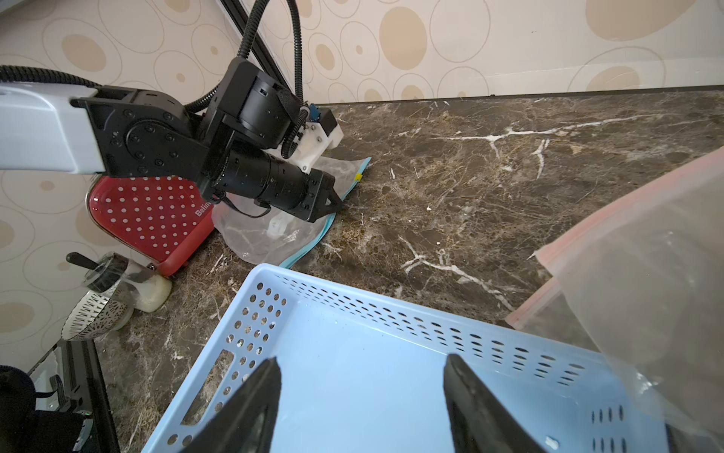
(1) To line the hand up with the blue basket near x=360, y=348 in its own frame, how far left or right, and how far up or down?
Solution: Left 0.2 cm, down 15.5 cm
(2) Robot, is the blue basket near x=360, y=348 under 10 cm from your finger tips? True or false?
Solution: False
